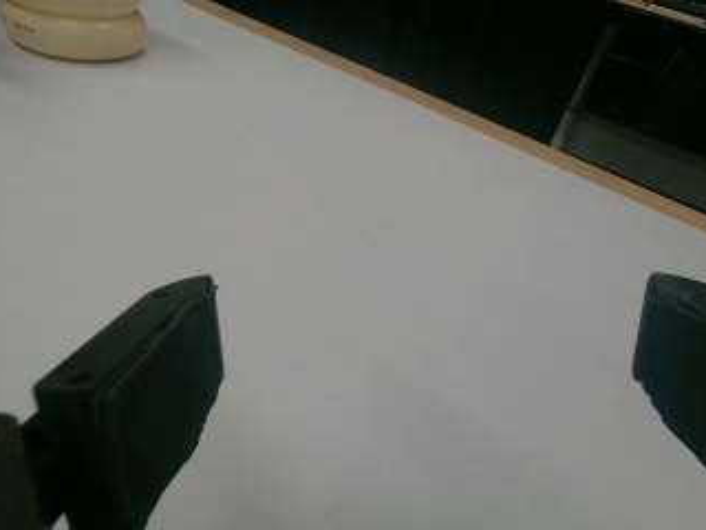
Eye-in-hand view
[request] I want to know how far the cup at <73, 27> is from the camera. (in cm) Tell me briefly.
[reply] The depth is 37.7 centimetres.
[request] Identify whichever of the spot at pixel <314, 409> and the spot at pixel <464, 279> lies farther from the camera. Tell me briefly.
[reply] The spot at pixel <464, 279>, I'd say.
